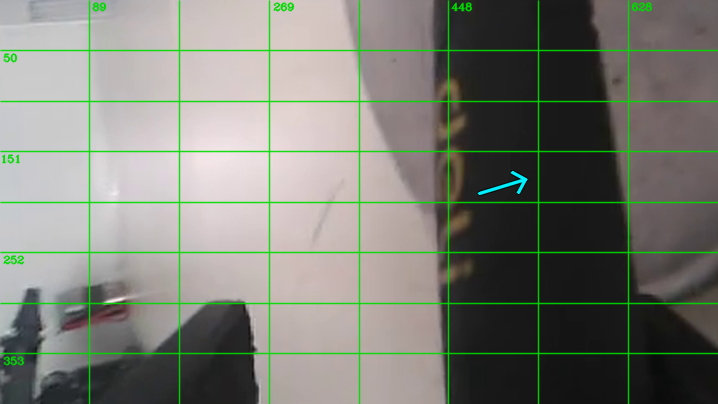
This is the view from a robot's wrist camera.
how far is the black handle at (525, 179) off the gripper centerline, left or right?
Right: 0.009 metres.
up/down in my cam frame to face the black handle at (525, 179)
Up.
